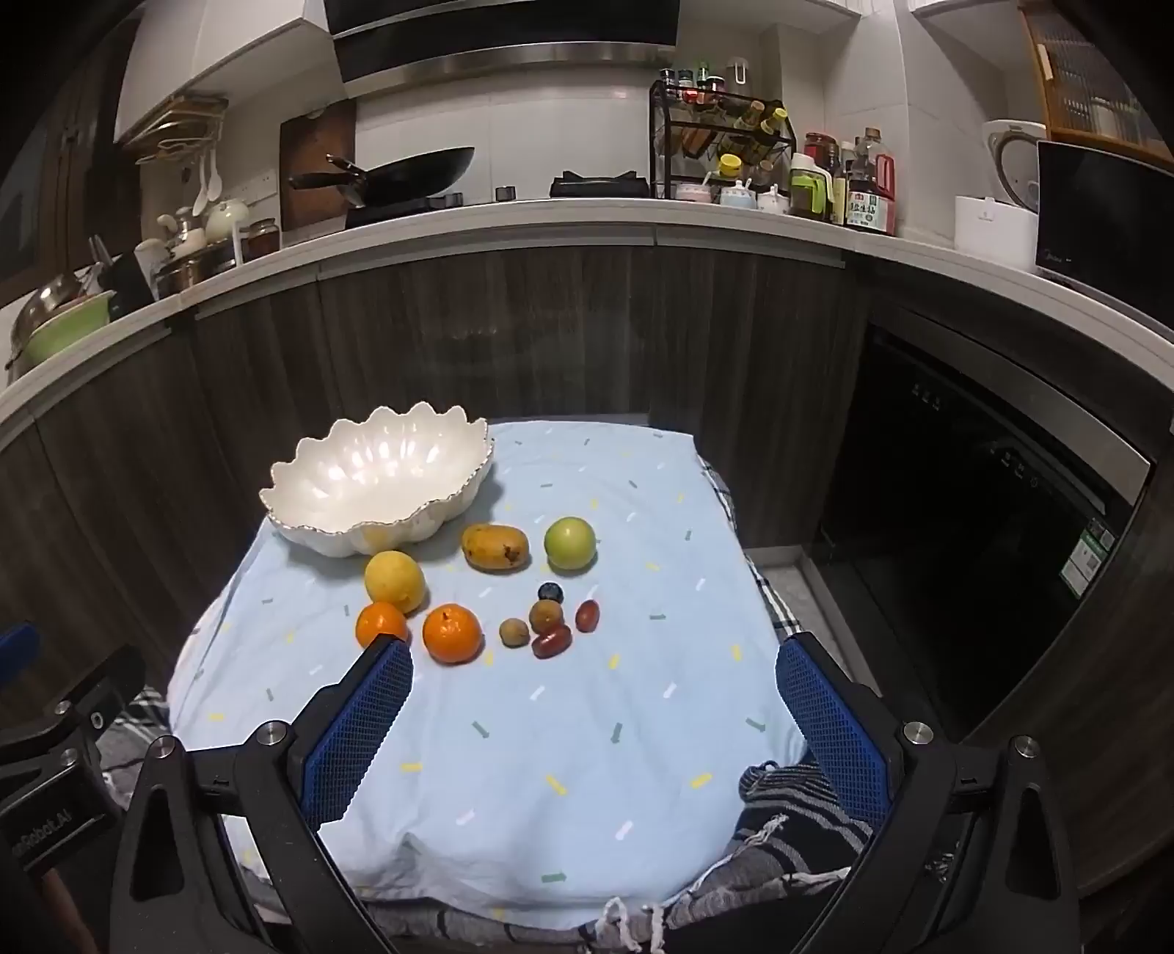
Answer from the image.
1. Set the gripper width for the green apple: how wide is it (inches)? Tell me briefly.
1.8 inches wide.
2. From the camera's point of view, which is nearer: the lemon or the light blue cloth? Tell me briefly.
The light blue cloth is closer.
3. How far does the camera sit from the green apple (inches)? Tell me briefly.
Roughly 15.6 inches.
